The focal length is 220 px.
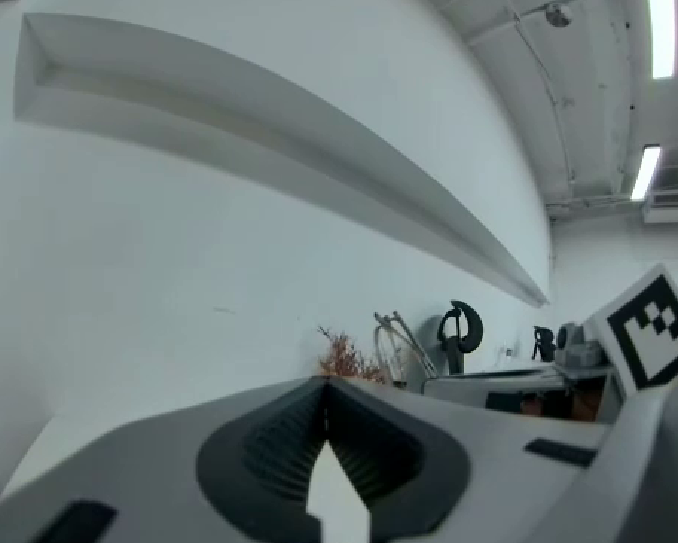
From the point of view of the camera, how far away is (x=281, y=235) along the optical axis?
1.602 ft

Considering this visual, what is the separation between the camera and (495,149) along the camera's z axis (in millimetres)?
1071

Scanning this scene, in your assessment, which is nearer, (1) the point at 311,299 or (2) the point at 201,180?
(2) the point at 201,180

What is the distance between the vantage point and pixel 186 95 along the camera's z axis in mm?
344

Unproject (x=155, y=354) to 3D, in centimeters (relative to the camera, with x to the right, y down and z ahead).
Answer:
(-34.3, 15.9, 33.5)

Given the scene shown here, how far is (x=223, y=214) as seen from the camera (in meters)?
0.413

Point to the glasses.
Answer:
[402, 341]

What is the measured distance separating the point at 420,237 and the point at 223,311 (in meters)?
0.684

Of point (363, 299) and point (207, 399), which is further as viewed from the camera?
point (363, 299)

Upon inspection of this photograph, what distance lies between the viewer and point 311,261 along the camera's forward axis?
0.533m

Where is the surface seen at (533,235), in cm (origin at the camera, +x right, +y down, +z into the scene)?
(183.5, -32.9, 174.2)

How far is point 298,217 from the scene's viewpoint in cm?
51.1

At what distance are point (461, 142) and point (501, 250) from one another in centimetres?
66.6

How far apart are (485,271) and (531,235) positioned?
1.034 m

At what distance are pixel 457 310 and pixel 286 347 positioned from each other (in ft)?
2.034

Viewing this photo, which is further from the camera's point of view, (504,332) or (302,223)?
(504,332)

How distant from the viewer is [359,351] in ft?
2.035

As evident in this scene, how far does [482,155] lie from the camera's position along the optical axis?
89.1 cm
